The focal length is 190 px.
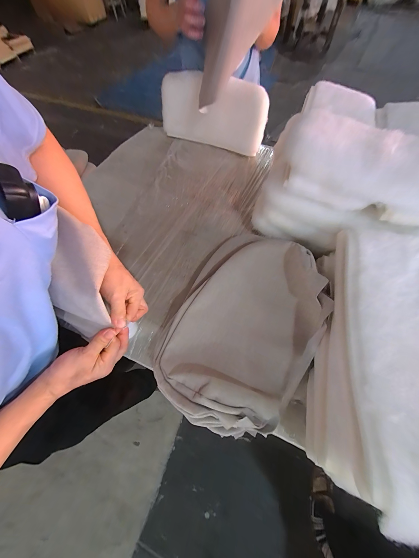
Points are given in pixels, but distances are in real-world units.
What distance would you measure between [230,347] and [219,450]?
93.4 centimetres

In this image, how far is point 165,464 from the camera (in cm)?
96.2

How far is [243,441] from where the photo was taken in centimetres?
103.3

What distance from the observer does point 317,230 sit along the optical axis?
0.499 metres

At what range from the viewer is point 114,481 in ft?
3.048

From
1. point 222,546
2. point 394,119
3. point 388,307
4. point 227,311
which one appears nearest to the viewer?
point 388,307

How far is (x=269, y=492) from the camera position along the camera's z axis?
34.76 inches

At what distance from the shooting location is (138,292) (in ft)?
1.213

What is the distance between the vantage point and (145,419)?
1.025m

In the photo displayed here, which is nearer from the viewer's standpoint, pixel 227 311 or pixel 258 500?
pixel 227 311

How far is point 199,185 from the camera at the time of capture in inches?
29.73

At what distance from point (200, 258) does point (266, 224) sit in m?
0.227

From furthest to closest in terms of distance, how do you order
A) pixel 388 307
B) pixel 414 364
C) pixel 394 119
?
1. pixel 394 119
2. pixel 388 307
3. pixel 414 364

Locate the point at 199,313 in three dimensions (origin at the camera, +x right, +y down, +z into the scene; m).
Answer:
(-0.025, 0.083, 0.459)

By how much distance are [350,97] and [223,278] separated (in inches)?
26.75

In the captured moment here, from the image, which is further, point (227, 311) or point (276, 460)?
point (276, 460)

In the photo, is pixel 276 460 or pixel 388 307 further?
pixel 276 460

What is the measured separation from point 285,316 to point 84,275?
0.428 m

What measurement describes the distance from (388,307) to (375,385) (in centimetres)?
14.2

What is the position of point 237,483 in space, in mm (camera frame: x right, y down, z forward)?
(132, 970, 898)

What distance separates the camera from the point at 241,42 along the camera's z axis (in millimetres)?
528

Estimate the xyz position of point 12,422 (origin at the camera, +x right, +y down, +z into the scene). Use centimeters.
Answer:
(-27.3, 19.8, 26.2)

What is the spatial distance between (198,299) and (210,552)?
3.721 feet
